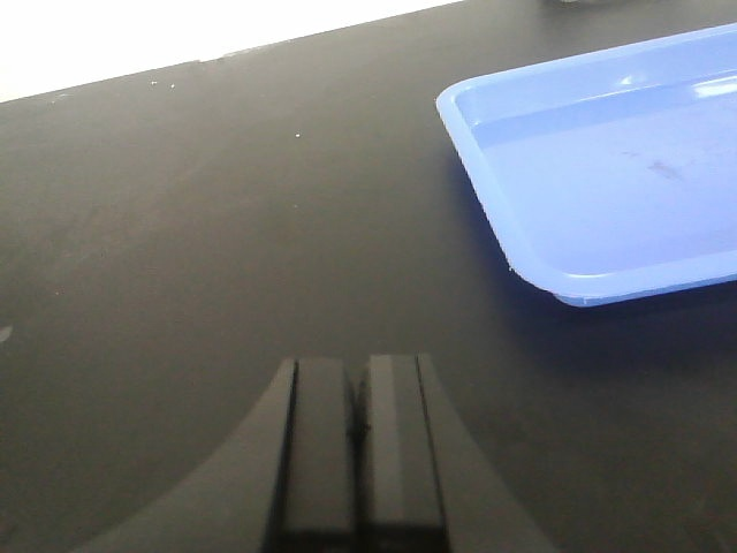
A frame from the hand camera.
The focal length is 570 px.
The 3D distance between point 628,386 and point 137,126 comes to 21 in.
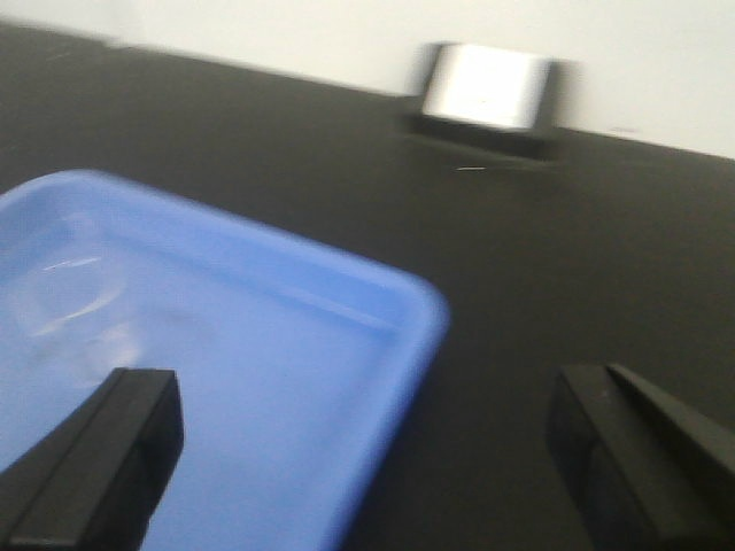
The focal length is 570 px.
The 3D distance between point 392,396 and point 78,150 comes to 17 in.
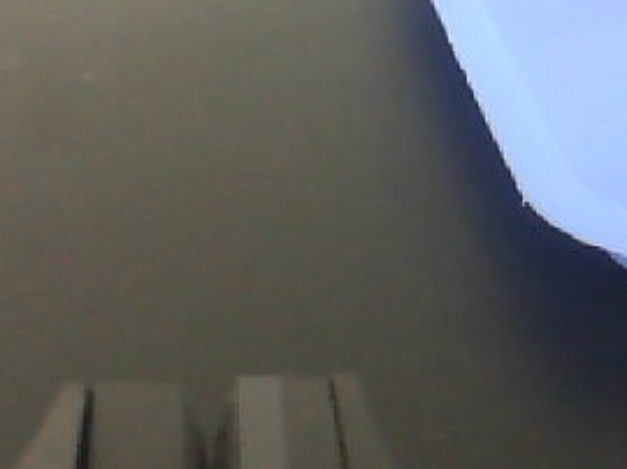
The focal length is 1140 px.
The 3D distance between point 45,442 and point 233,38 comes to 13 in.
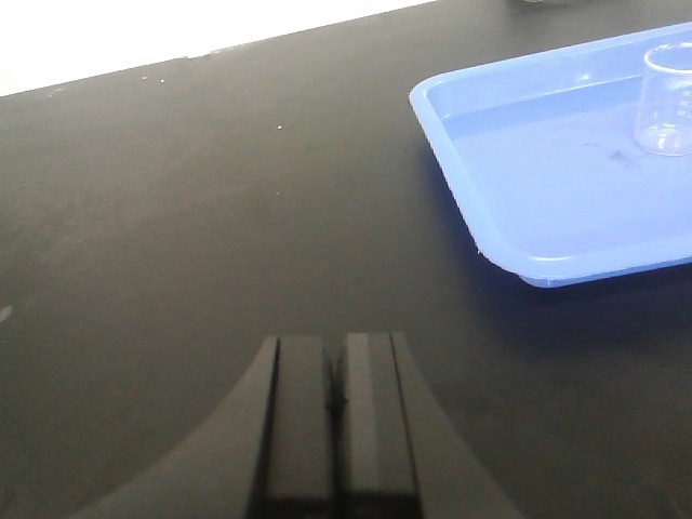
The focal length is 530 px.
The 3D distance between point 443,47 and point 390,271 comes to 15 in.
